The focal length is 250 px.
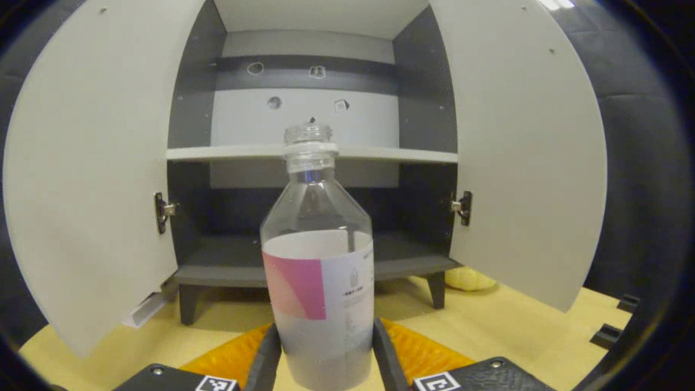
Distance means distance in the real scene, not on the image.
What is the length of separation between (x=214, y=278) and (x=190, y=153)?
21.1 centimetres

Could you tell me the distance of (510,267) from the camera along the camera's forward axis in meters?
0.270

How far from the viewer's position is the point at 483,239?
328 millimetres

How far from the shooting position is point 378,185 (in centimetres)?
62.2

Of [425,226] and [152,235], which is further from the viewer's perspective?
[425,226]

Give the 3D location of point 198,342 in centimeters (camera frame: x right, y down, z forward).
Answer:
(-23.3, 27.3, 27.6)

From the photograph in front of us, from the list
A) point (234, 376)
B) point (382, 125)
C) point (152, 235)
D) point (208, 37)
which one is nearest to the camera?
point (234, 376)

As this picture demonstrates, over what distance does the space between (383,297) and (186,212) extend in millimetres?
439

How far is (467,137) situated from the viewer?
1.227 feet

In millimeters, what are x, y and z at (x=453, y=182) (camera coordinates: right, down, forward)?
(192, -28, 415)

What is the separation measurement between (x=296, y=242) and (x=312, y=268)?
0.53 inches

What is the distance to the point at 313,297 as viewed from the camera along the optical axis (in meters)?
0.096

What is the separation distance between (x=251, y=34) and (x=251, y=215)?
58.9 centimetres

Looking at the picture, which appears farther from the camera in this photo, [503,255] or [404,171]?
[404,171]

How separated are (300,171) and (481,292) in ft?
1.846

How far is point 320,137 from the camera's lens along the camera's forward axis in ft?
0.365

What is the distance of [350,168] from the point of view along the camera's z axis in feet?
1.966

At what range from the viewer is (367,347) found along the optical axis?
111mm

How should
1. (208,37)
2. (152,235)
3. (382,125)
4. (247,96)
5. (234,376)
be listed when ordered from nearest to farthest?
(234,376), (152,235), (208,37), (247,96), (382,125)

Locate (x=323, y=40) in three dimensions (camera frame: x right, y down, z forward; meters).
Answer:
(-0.054, -0.510, 0.577)

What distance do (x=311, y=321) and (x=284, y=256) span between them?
3.8 cm

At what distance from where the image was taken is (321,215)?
0.102m

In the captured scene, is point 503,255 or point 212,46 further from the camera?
point 212,46
